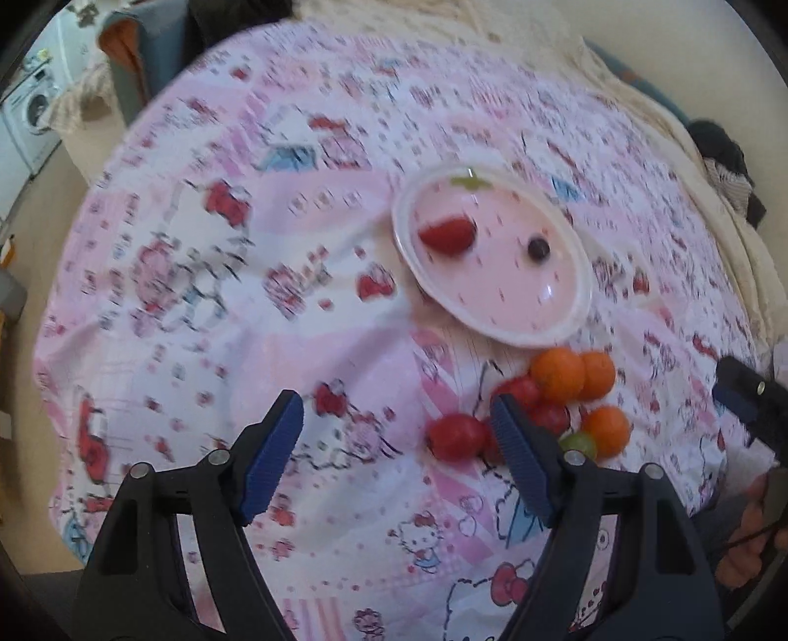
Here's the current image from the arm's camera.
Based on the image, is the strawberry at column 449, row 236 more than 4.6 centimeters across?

no

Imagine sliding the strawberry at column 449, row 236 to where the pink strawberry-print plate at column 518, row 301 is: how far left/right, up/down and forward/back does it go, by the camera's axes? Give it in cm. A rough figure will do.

right by 6 centimeters, then down by 5 centimeters, then forward by 1 centimeter

